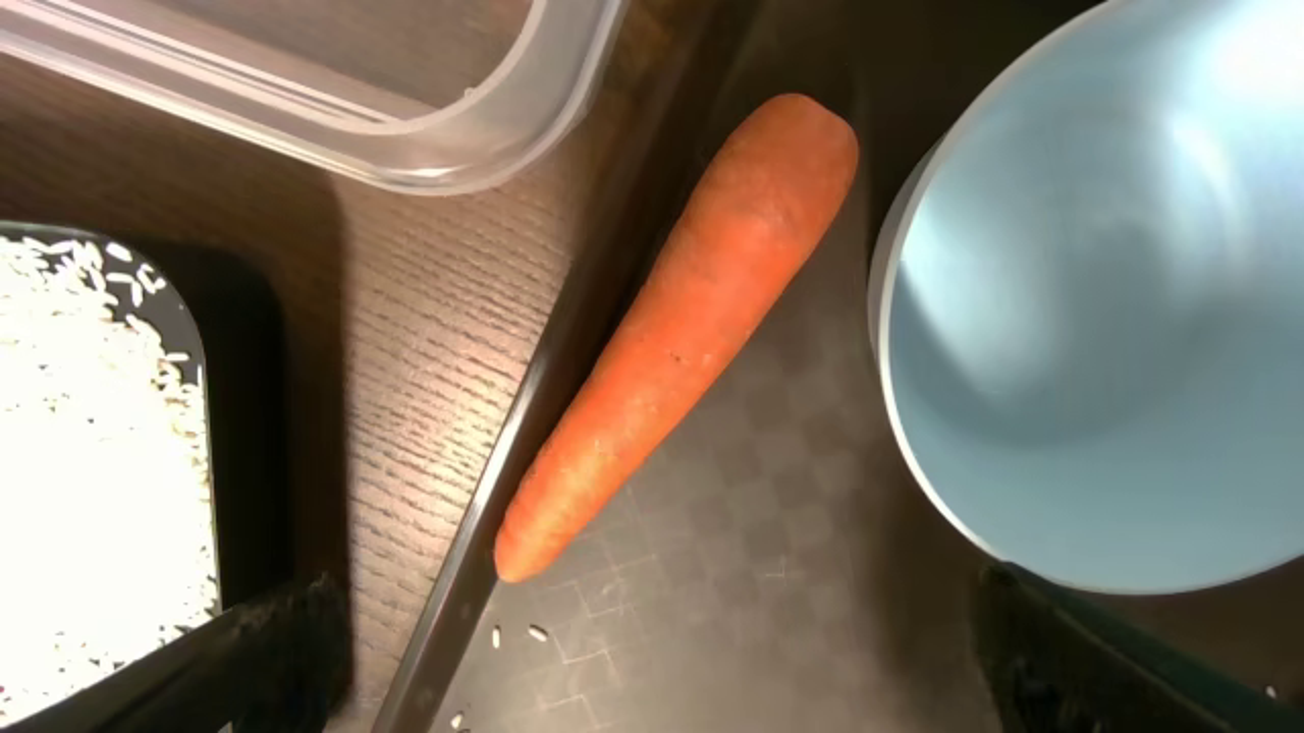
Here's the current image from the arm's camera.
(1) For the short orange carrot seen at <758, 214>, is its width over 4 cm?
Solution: no
